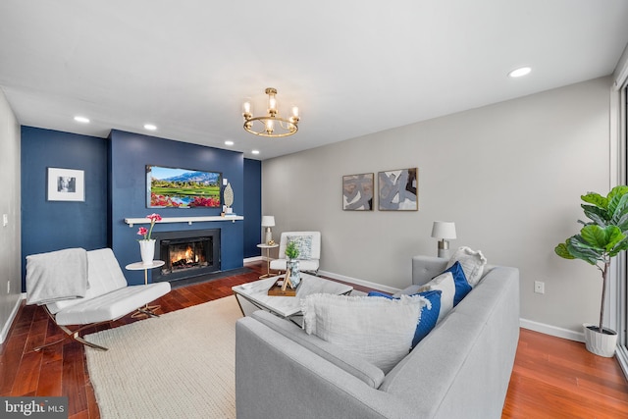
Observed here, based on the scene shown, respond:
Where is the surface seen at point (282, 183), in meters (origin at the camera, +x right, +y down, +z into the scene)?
(-0.69, -0.57, 5.56)

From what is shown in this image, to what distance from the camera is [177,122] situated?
3.46m

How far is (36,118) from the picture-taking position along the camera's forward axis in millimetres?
3311

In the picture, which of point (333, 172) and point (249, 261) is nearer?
point (333, 172)

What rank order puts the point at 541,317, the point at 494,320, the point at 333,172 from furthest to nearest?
the point at 333,172 > the point at 541,317 > the point at 494,320

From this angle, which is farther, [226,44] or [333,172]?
[333,172]

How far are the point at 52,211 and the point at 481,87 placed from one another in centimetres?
581

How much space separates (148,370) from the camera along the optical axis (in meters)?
2.02

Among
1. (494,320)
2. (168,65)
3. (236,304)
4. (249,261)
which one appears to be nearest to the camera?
(494,320)

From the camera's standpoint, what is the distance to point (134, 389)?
1814 mm

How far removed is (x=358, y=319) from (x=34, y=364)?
2784 millimetres

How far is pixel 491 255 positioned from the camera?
2895 millimetres

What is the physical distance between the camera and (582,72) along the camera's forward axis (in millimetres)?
2229

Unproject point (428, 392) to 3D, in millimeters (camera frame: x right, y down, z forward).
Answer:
(318, 507, 712)

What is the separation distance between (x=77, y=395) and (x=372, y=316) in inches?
85.0

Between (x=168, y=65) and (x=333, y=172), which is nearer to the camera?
(x=168, y=65)

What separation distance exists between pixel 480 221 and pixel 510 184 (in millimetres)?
492

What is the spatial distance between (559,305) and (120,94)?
488cm

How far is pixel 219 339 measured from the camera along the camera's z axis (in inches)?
98.3

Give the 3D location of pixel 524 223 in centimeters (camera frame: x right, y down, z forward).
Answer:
(220, 14, 268)

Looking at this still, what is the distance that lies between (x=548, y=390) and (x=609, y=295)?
1160 mm

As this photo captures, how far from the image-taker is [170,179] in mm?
4332

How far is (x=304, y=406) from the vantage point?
2.74 feet
